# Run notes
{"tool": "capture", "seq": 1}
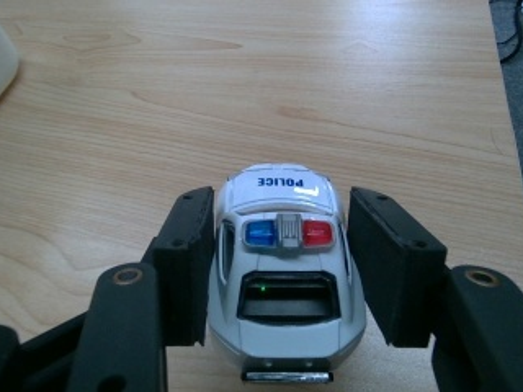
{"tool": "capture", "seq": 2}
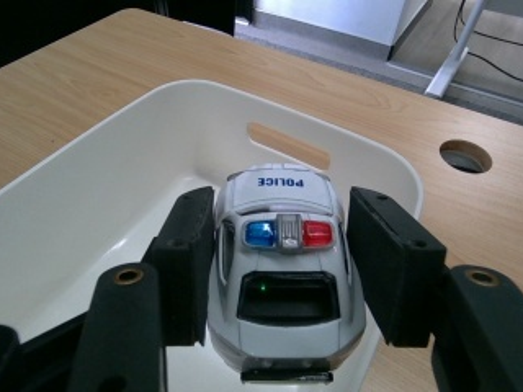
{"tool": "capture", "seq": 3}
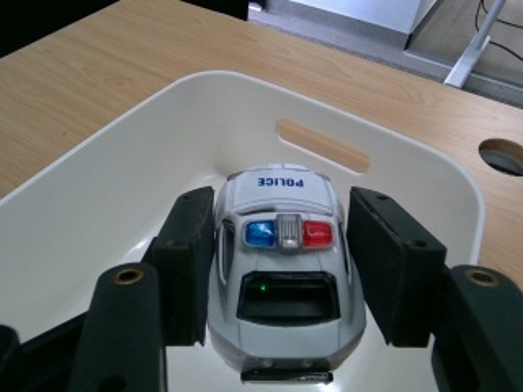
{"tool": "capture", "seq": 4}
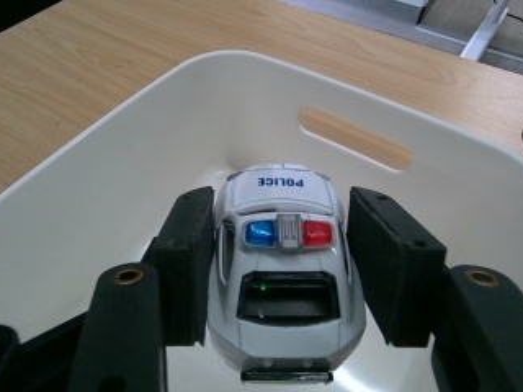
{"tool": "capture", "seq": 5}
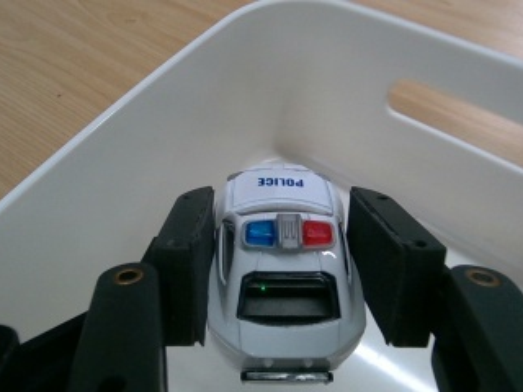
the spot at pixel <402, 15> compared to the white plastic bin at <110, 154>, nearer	the white plastic bin at <110, 154>
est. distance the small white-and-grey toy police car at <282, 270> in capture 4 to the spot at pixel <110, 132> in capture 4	13.7 cm
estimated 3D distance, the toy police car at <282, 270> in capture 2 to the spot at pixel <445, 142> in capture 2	35.9 cm
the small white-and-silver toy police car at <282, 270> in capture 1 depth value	7.3 cm
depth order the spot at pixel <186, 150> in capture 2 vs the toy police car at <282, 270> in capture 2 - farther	the spot at pixel <186, 150> in capture 2
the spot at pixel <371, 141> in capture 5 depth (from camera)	17.9 cm
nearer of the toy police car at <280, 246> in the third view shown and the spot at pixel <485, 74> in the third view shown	the toy police car at <280, 246> in the third view shown
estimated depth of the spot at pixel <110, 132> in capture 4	17.7 cm
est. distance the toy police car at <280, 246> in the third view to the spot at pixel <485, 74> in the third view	182.2 cm
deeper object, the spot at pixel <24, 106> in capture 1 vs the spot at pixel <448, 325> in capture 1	the spot at pixel <24, 106> in capture 1
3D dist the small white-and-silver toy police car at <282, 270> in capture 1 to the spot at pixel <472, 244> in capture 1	11.3 cm
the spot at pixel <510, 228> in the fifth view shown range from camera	16.7 cm
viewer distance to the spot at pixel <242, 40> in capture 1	23.3 cm
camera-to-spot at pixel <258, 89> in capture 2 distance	42.8 cm
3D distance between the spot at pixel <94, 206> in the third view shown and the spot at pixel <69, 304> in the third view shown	6.8 cm
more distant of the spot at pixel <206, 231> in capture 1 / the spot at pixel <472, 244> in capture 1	the spot at pixel <472, 244> in capture 1
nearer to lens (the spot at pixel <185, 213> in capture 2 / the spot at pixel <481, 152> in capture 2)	the spot at pixel <185, 213> in capture 2
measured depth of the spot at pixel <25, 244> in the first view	16.3 cm
